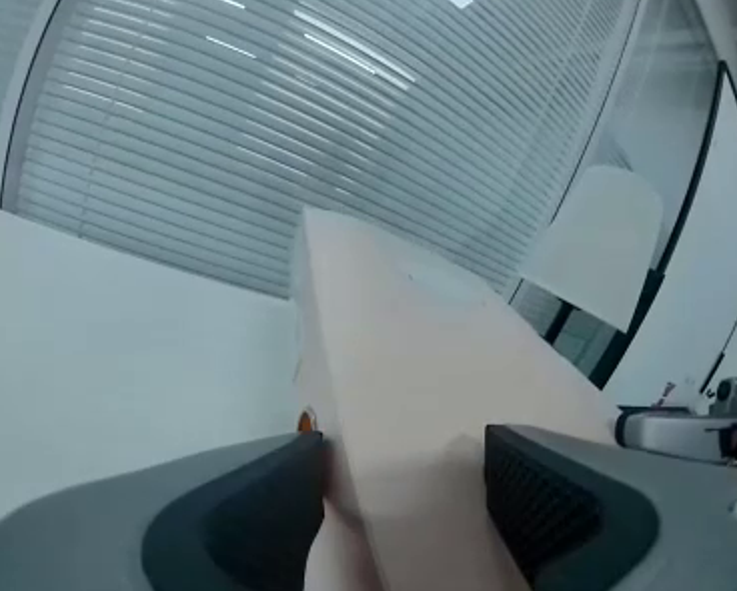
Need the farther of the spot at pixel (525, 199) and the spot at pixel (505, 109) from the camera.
The spot at pixel (525, 199) is the farther one.

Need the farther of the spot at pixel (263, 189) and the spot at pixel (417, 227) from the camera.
The spot at pixel (417, 227) is the farther one.

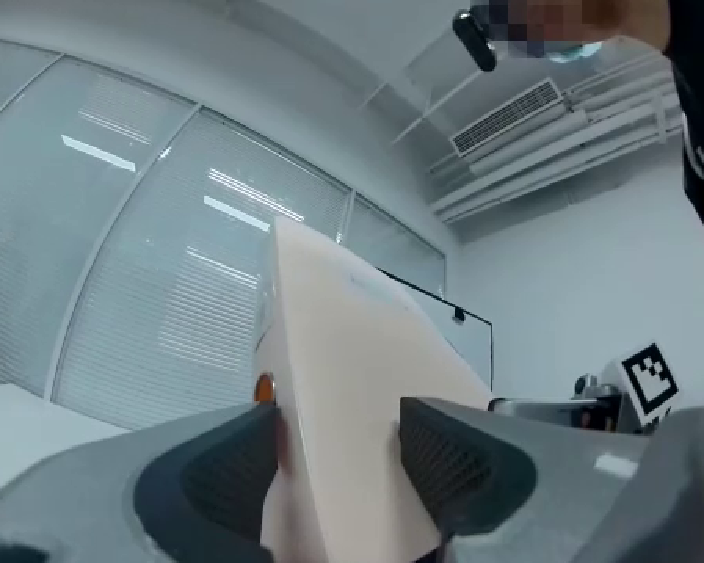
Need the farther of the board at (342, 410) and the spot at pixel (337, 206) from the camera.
The spot at pixel (337, 206) is the farther one.

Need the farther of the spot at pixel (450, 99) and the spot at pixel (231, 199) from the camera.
The spot at pixel (450, 99) is the farther one.

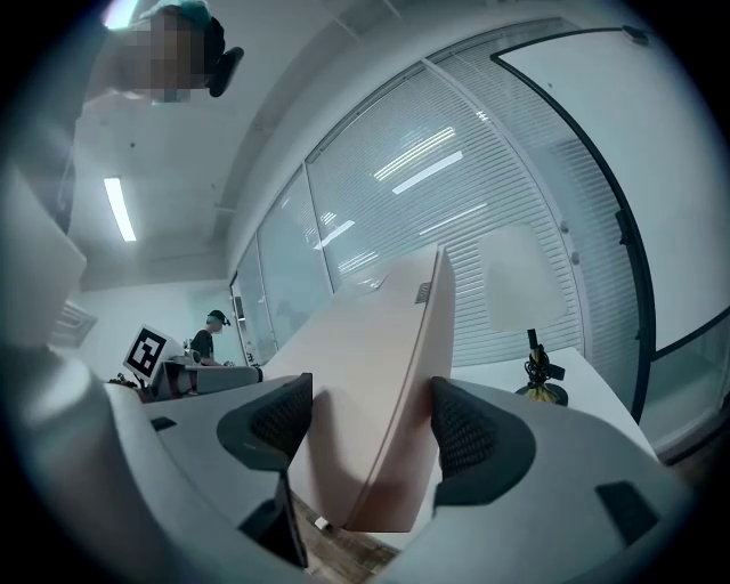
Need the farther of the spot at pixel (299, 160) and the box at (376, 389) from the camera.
The spot at pixel (299, 160) is the farther one.

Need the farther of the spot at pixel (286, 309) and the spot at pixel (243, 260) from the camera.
The spot at pixel (243, 260) is the farther one.

